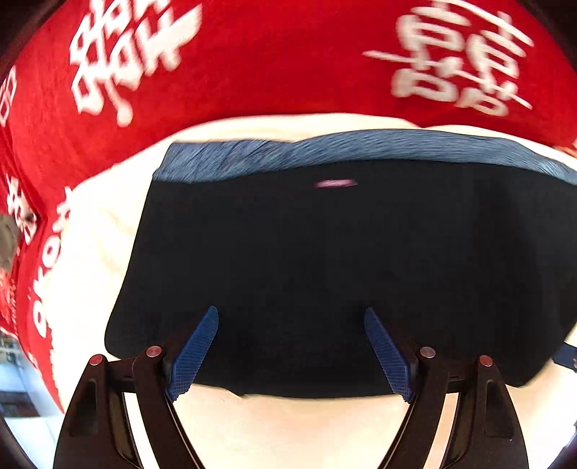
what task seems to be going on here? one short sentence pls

It looks like a garment laid out flat is being handled, possibly to fold it.

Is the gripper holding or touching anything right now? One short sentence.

The fingers are open at the lower edge of the black item, with nothing clearly clamped.

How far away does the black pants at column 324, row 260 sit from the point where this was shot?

14.4 cm

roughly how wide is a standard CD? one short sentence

A standard CD is 12 cm across.

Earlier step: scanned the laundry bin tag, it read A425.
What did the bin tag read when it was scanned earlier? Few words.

Tag read A425

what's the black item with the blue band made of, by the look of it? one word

Fabric

